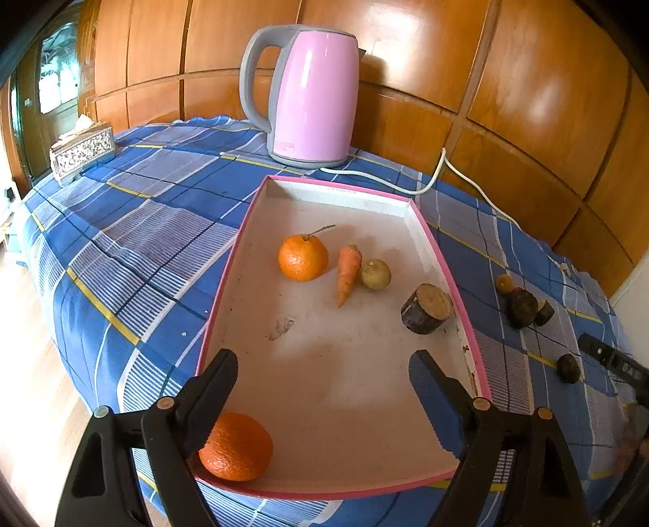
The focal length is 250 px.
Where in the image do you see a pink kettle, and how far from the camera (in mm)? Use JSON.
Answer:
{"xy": [312, 97], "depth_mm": 286}

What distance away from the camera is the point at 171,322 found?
0.160 m

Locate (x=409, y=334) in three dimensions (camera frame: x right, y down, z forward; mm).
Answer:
(70, 42, 190)

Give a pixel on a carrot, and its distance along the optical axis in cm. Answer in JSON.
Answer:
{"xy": [348, 274], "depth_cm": 20.4}

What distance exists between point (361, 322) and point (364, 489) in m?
0.123

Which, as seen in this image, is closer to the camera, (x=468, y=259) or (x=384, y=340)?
(x=384, y=340)

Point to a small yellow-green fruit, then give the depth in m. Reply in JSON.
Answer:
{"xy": [376, 274], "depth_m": 0.201}

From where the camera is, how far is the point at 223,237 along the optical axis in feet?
0.765

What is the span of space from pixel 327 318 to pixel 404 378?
74 mm

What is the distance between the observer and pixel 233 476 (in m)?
0.083

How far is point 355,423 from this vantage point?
5.41 inches

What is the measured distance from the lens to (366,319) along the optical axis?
0.193 meters

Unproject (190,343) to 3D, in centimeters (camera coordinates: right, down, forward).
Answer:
(-9.2, 4.2, 15.3)

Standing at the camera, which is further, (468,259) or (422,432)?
(468,259)

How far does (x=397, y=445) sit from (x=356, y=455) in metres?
0.028

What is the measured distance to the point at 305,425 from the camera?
0.436ft

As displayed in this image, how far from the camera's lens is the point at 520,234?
14.48 inches

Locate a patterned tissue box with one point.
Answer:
(81, 152)

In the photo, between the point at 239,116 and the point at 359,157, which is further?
the point at 239,116

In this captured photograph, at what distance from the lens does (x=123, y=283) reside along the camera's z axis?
0.172 meters

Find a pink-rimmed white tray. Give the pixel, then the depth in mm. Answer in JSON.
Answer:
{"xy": [345, 203], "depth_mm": 296}

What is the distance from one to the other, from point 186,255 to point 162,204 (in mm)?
122
